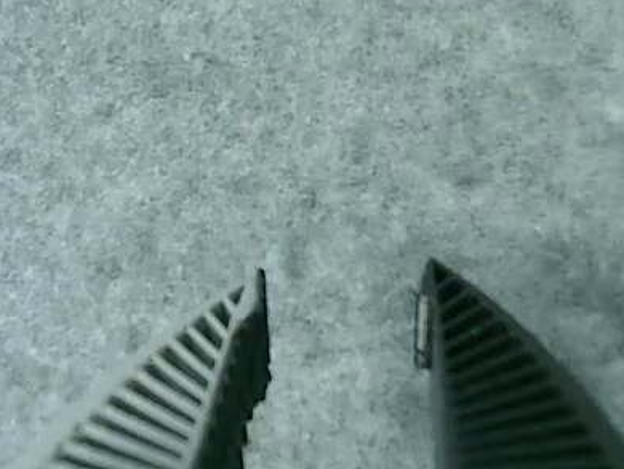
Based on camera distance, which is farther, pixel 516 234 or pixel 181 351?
pixel 516 234

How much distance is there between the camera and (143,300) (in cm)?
19.0

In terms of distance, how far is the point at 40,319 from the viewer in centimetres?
19.9

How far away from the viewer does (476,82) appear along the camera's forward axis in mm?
176

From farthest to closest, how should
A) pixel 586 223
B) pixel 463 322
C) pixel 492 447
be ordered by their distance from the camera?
pixel 586 223 → pixel 463 322 → pixel 492 447

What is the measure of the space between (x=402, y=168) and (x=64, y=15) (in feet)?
0.400

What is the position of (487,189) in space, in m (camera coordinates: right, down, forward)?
(0.041, -0.011, 0.168)

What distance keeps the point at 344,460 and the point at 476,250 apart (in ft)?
0.182

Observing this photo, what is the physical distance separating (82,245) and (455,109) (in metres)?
0.107

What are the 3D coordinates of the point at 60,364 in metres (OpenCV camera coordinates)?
(-0.066, 0.034, 0.193)

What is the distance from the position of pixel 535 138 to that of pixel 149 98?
0.108m

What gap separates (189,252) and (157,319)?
0.019 metres

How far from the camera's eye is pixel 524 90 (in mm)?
171

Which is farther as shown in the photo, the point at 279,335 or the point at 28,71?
the point at 28,71

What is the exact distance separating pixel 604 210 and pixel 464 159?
0.110 feet

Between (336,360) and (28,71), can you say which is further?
(28,71)

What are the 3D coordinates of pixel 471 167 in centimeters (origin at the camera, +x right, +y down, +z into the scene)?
(3.8, -1.6, 17.1)

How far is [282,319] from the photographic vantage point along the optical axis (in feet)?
0.580

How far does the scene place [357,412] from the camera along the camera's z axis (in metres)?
0.166

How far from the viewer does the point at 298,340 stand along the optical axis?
0.571 feet

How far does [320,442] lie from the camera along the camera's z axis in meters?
0.167

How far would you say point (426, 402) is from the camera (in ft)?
0.527

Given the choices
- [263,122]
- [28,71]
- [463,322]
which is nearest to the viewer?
[463,322]
